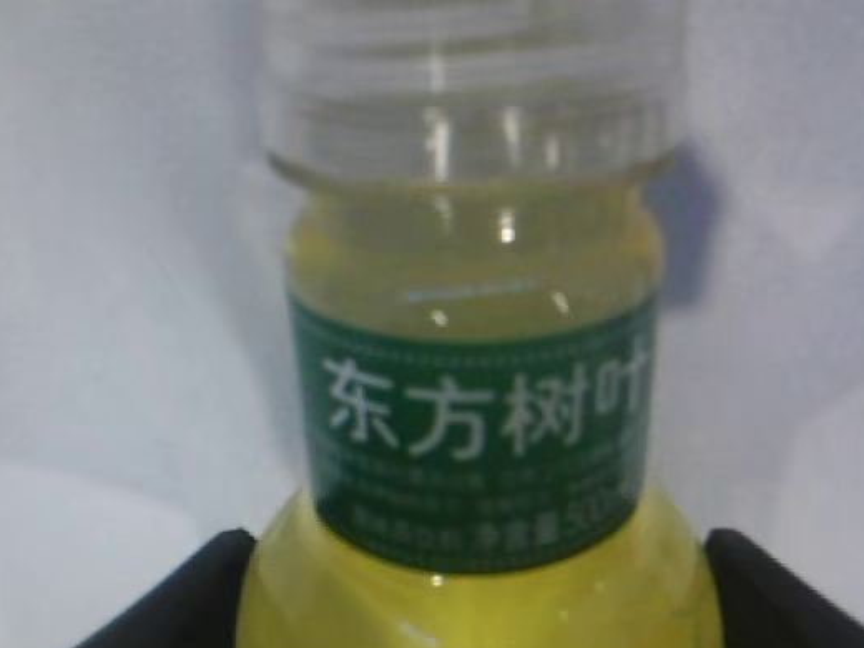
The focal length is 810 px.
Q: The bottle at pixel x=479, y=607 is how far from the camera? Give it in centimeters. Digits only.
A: 8.2
